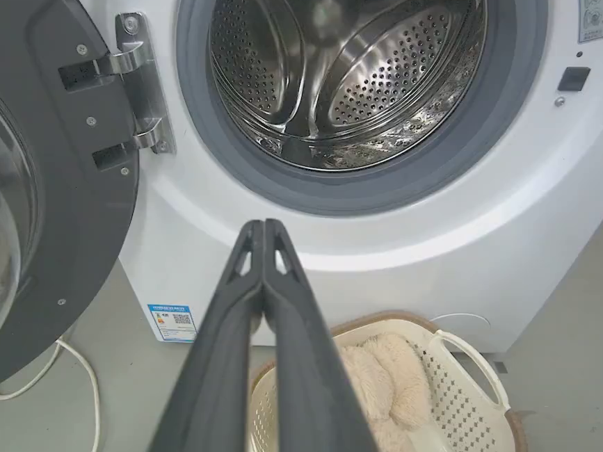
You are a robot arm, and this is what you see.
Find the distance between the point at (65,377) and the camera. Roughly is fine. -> about 59 cm
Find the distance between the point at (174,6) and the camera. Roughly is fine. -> about 28 cm
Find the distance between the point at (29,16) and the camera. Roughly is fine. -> about 21 cm
